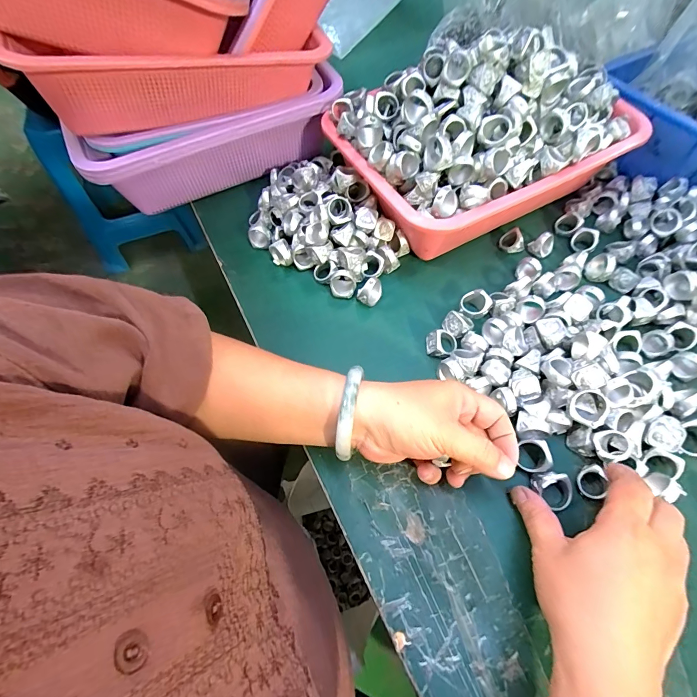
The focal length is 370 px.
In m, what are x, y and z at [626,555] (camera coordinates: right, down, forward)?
(0.153, 0.114, 0.206)

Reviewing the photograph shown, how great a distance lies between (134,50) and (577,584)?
0.501m

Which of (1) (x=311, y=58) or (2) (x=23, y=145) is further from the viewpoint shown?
(2) (x=23, y=145)

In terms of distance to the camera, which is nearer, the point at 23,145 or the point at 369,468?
the point at 369,468

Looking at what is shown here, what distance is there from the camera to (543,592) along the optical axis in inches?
8.51

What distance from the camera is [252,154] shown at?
1.409 ft

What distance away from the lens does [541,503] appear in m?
0.265

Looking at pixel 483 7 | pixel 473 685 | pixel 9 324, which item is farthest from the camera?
pixel 483 7

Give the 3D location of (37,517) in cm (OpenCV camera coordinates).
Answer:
(-12.6, 6.8, 15.0)

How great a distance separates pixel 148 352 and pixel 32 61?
257mm

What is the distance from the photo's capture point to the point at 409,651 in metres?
0.246

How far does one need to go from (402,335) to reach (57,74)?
36.3cm

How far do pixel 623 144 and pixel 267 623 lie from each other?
51.0 cm

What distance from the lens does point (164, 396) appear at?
25.2 centimetres

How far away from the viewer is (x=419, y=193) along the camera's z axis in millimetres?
347

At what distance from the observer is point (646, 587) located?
19.8 cm

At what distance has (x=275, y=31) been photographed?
1.209ft

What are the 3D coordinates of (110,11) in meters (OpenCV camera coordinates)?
(-0.182, -0.257, 0.285)

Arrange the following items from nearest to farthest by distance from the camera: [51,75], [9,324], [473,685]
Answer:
[9,324] → [473,685] → [51,75]

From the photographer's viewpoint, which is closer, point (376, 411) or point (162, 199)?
point (376, 411)

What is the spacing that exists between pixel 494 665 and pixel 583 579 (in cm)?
9.0

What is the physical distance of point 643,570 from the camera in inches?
7.96

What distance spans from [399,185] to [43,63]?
1.000 ft
